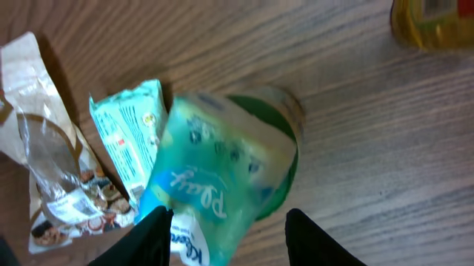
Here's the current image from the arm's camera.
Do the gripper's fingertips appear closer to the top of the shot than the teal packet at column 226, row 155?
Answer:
No.
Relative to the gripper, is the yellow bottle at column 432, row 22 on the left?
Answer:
No
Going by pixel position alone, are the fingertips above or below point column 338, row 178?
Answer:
In the shot, the fingertips are below point column 338, row 178.
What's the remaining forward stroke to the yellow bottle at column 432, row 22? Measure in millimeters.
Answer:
42 millimeters.
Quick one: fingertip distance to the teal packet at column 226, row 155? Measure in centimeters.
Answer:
2.8 centimeters in a straight line.
